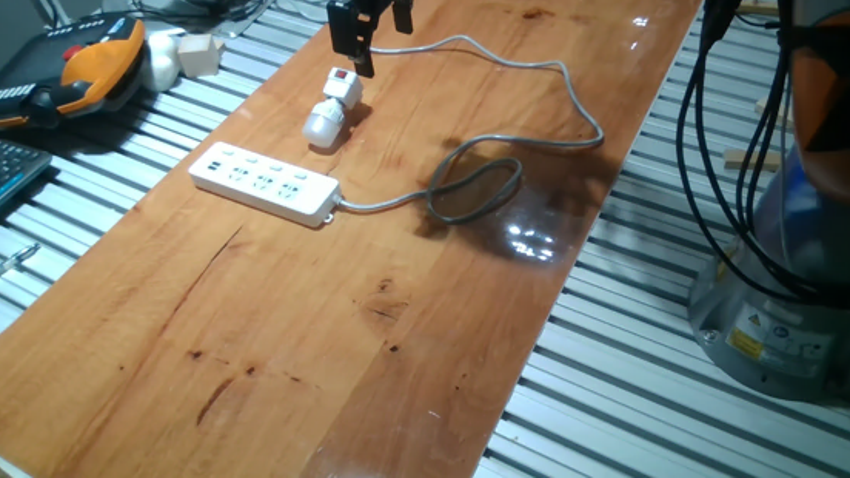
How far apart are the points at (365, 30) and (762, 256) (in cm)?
46.9
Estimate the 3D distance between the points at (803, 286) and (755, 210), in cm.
8.6
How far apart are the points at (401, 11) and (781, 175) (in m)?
0.459
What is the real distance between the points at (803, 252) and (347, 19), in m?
0.499
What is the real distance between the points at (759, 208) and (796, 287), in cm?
8.3
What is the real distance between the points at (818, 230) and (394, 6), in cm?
52.0
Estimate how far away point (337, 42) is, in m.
0.755
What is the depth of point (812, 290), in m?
0.662
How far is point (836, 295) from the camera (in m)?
0.656
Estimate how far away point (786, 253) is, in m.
0.668
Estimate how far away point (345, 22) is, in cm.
72.8
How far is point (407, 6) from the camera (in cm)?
83.5
